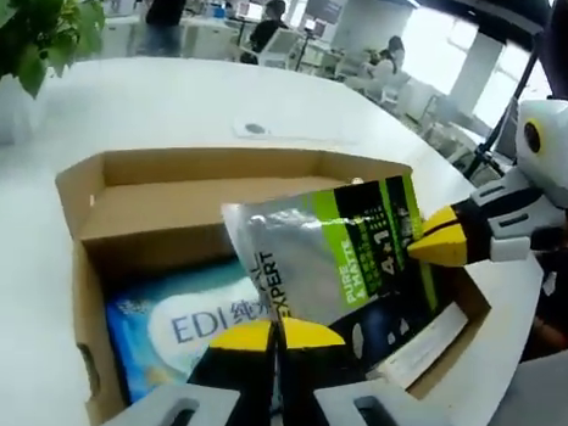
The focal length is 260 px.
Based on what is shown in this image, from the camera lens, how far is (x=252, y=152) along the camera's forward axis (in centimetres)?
31.7

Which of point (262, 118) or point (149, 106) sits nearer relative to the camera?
point (149, 106)

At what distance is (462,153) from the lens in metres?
1.910

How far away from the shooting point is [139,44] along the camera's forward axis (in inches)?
79.02

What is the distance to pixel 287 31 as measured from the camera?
6.430 feet

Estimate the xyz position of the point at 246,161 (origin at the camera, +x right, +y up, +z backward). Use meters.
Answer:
(-0.047, 0.065, -0.316)

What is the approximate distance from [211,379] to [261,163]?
0.289 metres

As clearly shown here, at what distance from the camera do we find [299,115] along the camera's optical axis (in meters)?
0.590

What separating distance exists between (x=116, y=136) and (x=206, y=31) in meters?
2.745

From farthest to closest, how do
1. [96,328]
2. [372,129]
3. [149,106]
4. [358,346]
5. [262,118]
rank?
[372,129] → [262,118] → [149,106] → [358,346] → [96,328]

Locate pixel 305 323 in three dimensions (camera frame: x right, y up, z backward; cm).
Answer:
(0.9, -4.6, -10.0)

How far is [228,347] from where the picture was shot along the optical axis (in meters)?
0.080

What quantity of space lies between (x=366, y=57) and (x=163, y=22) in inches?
122.72

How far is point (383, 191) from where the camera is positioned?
0.584ft

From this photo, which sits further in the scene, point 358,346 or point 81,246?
point 358,346

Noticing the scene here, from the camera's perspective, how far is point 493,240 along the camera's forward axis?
0.432 feet

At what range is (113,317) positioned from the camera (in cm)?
13.6

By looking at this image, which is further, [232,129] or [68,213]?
[232,129]

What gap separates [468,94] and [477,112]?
380 millimetres

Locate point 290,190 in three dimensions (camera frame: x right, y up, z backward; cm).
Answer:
(0.8, 2.7, -31.0)

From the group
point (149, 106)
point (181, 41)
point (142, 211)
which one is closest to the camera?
point (142, 211)

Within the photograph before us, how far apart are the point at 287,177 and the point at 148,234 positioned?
0.785 feet

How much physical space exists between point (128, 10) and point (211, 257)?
17.636ft
